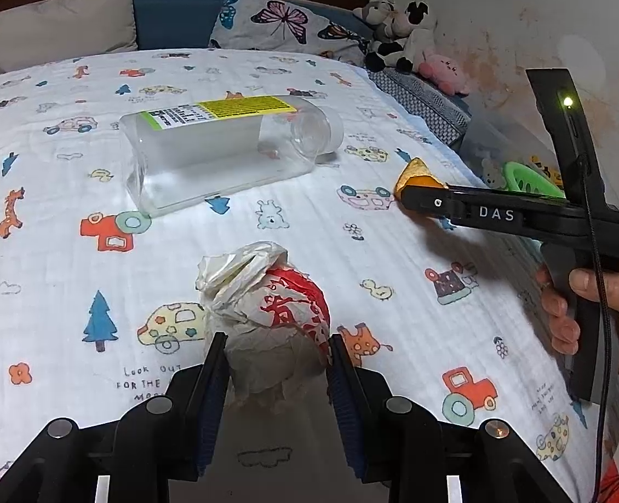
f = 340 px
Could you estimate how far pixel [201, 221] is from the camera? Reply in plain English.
195 millimetres.
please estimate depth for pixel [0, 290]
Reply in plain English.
Pixel [0, 290] sits about 123 millimetres away.
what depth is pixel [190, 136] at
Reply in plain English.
181 millimetres or so.
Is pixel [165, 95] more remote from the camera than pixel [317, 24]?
no
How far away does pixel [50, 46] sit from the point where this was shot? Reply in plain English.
The camera is 635 millimetres from pixel [50, 46].
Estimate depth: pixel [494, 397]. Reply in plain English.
Depth: 164 millimetres.
